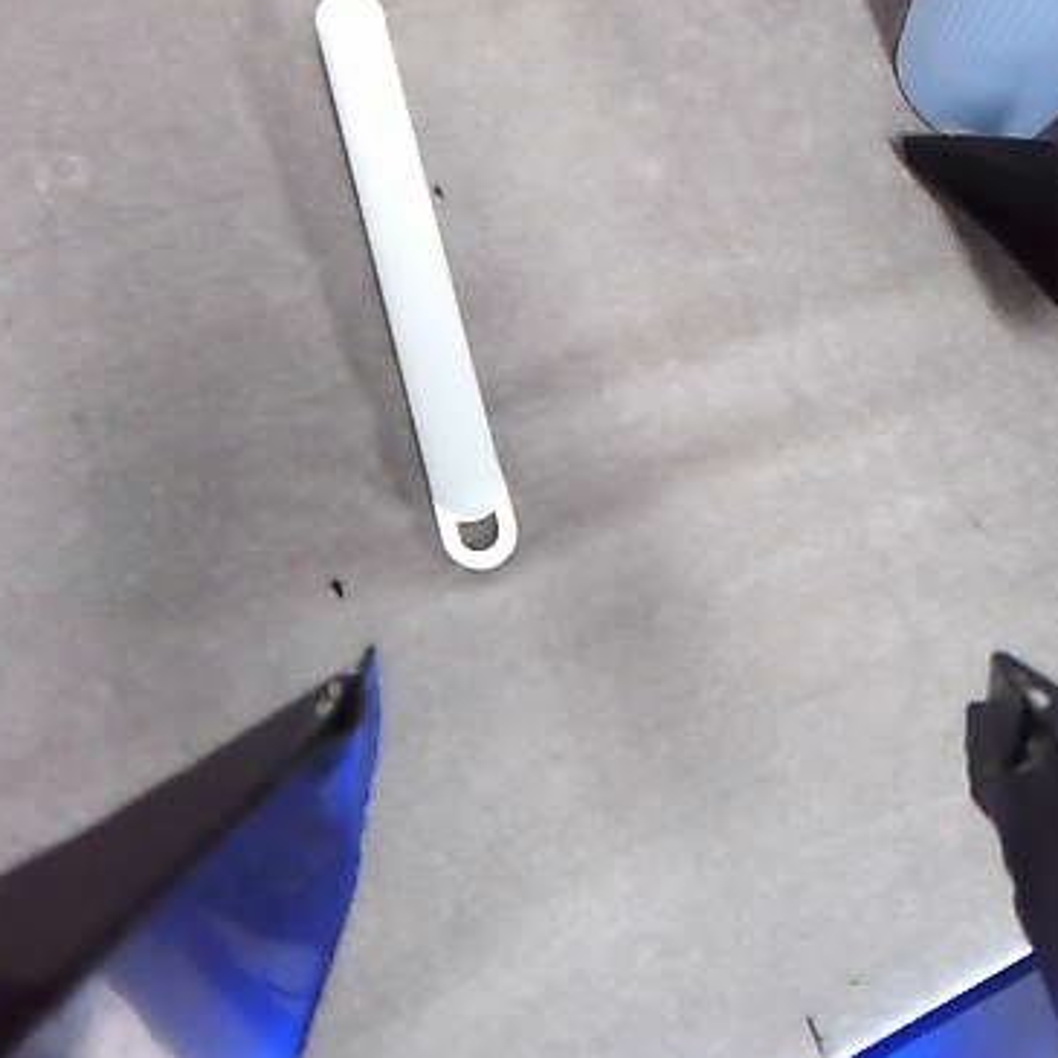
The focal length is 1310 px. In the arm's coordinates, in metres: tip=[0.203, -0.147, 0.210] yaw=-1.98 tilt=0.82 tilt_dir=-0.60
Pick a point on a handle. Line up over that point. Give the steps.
Handle: pixel (476, 523)
Spot straight below the gripper: (514, 910)
Gap right in the image ≈ -0.015 m
Gap up in the image ≈ 0.095 m
Image right, in the arm's axes = (cos(yaw), sin(yaw)) = (cos(-1.98), sin(-1.98)) = (-0.398, -0.917)
Image up, in the arm's axes = (-sin(yaw), cos(yaw)) = (0.917, -0.398)
Move = gap right · image right + gap up · image up = -0.015 · (-0.398, -0.917) + 0.095 · (0.917, -0.398) = (0.093, -0.024) m
Target = tip + move = (0.203, -0.147) + (0.093, -0.024) = (0.296, -0.171) m
Distance to move = √(0.093² + (-0.024)²) = 0.096 m
Already lined up (within 0.02 m)? 0.096 ≥ 0.02, so no
